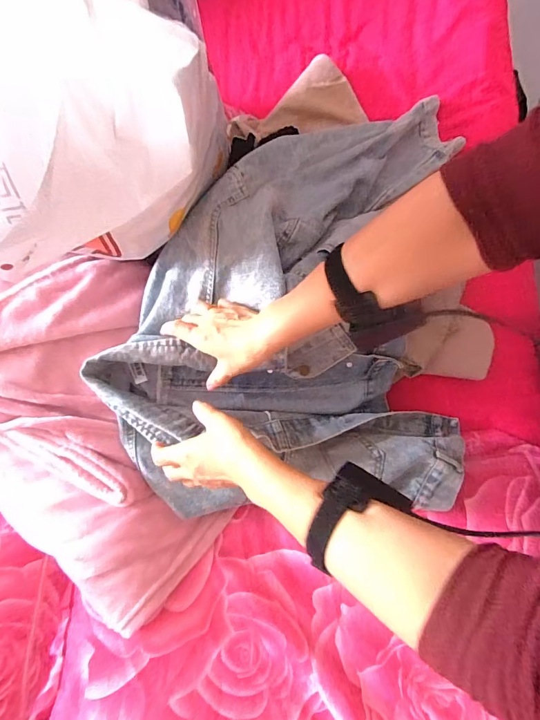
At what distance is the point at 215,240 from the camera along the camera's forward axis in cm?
47.2

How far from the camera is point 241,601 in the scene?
1.588ft

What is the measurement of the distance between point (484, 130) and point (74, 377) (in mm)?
757

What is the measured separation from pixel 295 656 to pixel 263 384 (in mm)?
329

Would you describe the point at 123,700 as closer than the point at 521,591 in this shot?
No

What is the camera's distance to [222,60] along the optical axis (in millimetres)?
699

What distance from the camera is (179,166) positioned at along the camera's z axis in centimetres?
36.0

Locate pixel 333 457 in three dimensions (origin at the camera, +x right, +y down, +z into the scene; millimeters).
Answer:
(88, 134, 534)

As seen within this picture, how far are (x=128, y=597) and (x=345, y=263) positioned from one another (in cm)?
44.2

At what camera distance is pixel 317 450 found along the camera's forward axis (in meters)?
0.540

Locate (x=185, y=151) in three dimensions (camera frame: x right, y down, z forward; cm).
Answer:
(-7.8, -19.2, 35.9)

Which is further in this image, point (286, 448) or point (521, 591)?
point (286, 448)

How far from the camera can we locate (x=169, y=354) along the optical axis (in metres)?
0.483

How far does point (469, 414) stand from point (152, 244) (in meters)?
0.524

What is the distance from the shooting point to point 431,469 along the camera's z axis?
20.27 inches

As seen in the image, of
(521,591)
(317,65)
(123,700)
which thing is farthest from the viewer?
(317,65)

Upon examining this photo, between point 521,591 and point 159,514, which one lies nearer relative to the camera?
point 521,591

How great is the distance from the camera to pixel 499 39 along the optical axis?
65.7cm

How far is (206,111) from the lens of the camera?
0.387 meters

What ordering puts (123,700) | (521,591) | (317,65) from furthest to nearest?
1. (317,65)
2. (123,700)
3. (521,591)

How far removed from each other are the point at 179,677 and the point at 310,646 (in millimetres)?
159

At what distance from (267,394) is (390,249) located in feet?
0.954

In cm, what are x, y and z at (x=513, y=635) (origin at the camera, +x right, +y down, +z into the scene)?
(12.0, 13.6, 19.2)
